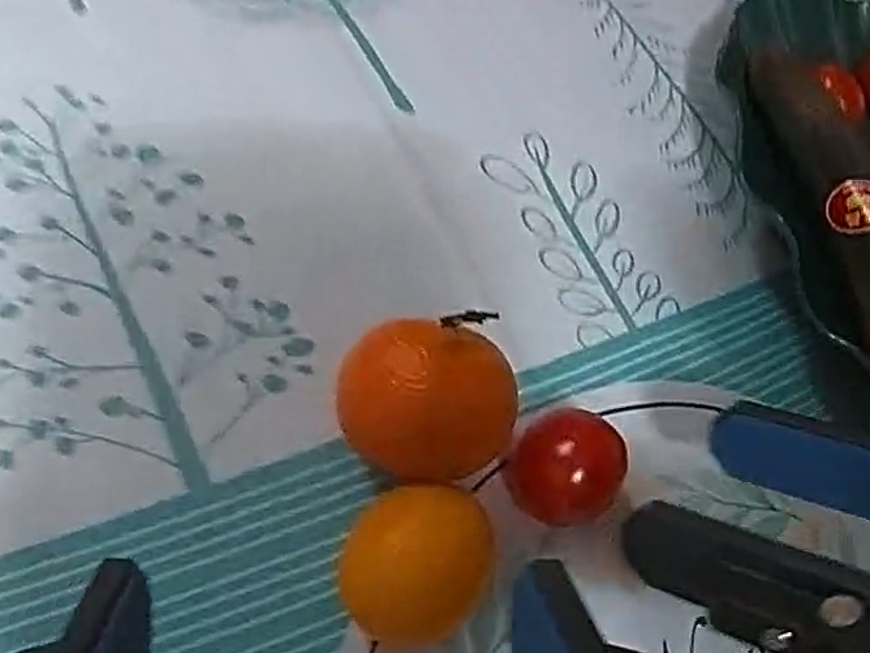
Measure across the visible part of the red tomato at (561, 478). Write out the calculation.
Actual span ≈ 2.8 cm
Edge pixels: (541, 524), (591, 413)
Apparent span = √((591 - 541)² + (524 - 413)²) = 122 px
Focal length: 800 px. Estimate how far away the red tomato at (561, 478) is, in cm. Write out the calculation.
Depth = focal length · actual span / apparent span = 800 · 2.8 / 122 = 18.4 cm
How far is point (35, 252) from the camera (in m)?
0.20
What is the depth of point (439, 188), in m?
0.22
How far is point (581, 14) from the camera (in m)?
0.27
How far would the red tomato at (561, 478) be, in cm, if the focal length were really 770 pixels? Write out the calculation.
Depth = focal length · actual span / apparent span = 770 · 2.8 / 122 = 17.7 cm
